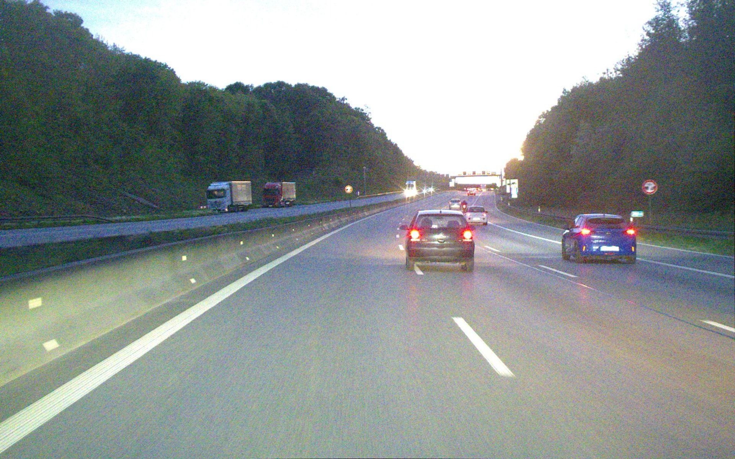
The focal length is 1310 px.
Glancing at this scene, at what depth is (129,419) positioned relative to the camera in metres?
9.46

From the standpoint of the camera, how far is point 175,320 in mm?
17144

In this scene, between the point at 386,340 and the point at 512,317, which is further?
the point at 512,317

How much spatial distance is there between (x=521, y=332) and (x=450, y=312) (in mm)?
2921

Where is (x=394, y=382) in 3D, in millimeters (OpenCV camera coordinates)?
(257, 1378, 11533)

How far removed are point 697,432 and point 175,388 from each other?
14.1 ft

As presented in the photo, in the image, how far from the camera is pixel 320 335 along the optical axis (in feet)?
51.3

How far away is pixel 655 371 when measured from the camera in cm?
1245

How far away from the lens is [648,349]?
1454 centimetres

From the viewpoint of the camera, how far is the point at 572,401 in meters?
10.7

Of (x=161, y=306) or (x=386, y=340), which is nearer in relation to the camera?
(x=386, y=340)

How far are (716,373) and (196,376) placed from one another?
4.92 metres

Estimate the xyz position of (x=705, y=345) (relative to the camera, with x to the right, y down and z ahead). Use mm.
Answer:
(3926, 1381, 15142)

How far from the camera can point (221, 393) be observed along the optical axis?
1074 cm

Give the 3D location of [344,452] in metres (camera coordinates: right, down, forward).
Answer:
(-0.13, 1.43, 8.29)

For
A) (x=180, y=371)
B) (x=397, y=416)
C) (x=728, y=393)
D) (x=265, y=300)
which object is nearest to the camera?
(x=397, y=416)

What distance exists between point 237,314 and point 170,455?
1002cm

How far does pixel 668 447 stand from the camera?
8.40 m

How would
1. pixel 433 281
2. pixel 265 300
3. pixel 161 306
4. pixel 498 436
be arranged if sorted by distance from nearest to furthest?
pixel 498 436 < pixel 161 306 < pixel 265 300 < pixel 433 281

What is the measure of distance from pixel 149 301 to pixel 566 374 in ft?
23.9

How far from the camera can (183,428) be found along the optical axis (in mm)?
9079

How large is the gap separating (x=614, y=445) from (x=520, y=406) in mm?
1667

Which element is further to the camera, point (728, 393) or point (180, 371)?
point (180, 371)
